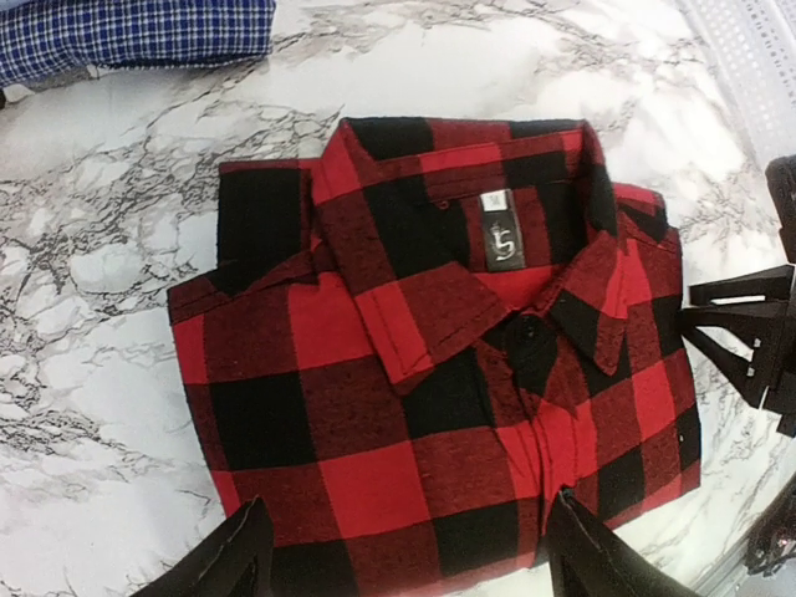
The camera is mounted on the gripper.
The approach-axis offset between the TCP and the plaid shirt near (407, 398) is 72 millimetres.
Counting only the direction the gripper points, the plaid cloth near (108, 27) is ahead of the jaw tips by 94 millimetres.
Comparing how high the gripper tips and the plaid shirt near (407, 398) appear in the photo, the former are lower.
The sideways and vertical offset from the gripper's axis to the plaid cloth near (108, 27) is 127 millimetres left and 144 millimetres up.
